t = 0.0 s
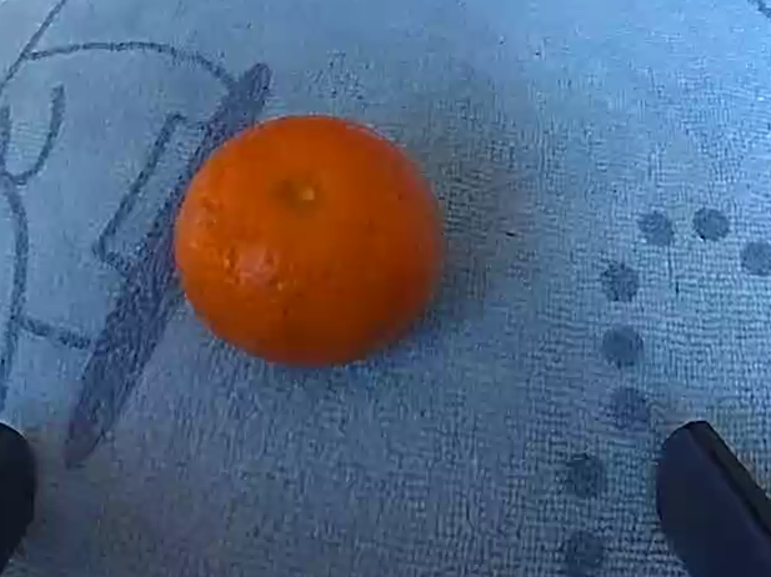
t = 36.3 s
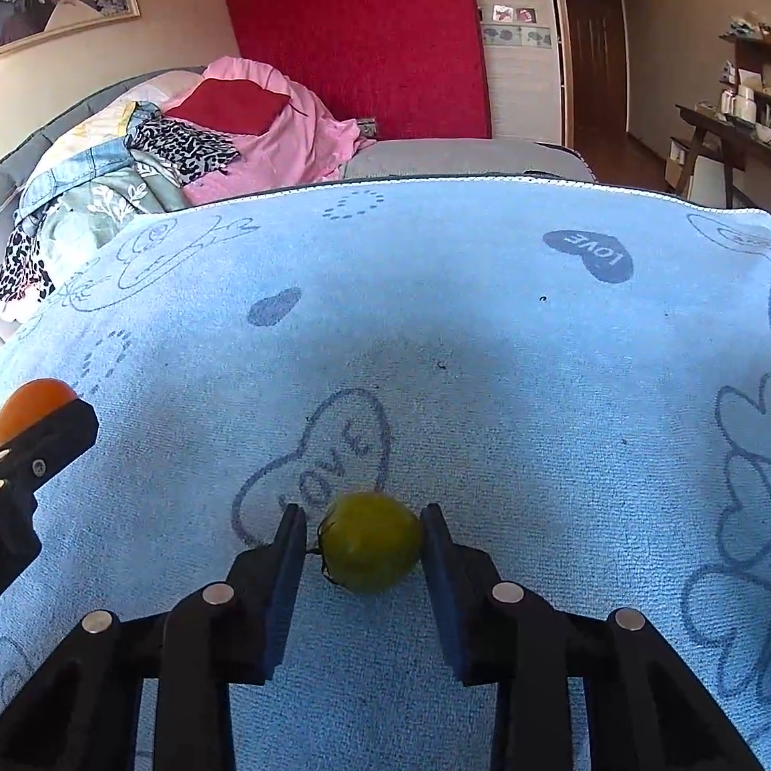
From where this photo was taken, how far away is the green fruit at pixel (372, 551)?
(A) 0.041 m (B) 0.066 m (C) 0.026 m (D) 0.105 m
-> D
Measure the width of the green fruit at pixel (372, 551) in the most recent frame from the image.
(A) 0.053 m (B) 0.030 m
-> B
